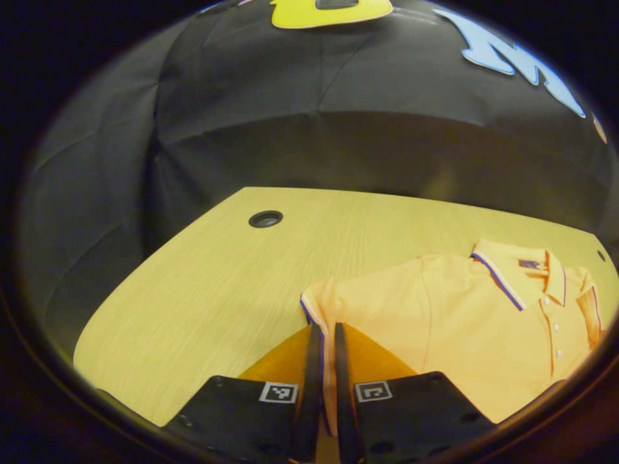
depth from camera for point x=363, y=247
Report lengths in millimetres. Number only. 231
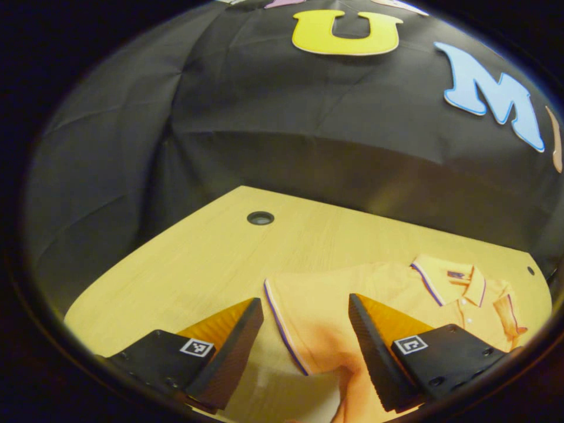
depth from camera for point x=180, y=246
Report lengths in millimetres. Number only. 275
